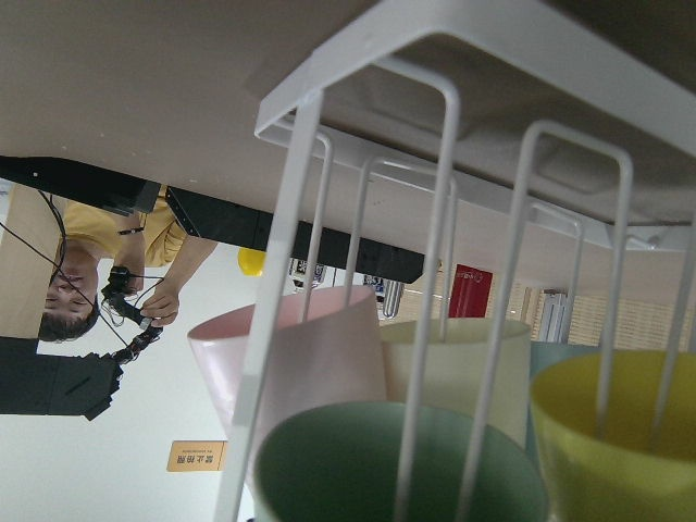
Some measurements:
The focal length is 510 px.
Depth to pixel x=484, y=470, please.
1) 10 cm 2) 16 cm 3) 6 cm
2) 16 cm
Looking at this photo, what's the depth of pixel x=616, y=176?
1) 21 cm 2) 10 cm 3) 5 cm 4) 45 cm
1) 21 cm
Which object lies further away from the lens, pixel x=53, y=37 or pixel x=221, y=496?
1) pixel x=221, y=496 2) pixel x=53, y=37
2) pixel x=53, y=37
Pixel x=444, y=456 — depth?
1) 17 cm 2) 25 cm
1) 17 cm
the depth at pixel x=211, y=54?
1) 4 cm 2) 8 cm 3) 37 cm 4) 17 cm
4) 17 cm
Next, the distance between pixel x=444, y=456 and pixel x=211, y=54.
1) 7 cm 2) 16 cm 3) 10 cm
2) 16 cm
